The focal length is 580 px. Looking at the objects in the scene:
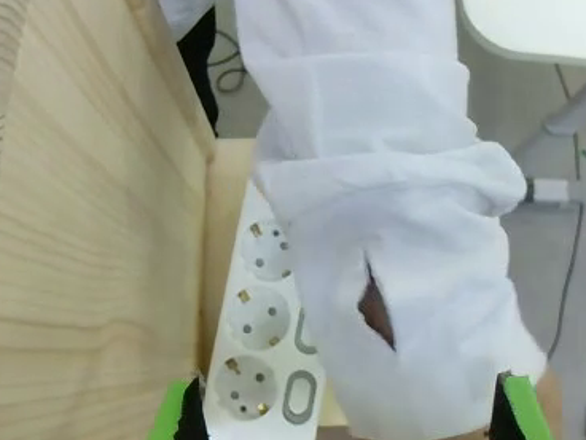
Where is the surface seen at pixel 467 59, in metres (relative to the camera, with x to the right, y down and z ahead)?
(0.447, -0.419, 1.409)

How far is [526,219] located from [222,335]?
1.178 m

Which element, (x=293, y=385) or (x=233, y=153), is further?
(x=233, y=153)

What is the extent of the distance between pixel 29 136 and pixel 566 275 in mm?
1397

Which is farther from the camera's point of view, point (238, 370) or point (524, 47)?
point (524, 47)

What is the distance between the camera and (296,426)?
322mm

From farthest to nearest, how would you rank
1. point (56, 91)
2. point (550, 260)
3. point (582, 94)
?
point (550, 260), point (582, 94), point (56, 91)

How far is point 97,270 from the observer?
179 mm

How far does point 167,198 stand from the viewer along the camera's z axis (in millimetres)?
284

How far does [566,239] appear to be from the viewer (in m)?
1.323

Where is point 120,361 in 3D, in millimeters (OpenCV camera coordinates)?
(-65, 52, 205)

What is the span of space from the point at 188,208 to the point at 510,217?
1166 mm

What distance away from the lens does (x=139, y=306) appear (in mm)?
233

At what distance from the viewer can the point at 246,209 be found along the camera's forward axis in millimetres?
355

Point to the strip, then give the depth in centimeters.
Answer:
(263,369), 33.0 centimeters

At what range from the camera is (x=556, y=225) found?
4.369 ft

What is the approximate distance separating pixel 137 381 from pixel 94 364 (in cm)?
5.5

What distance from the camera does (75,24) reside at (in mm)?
151
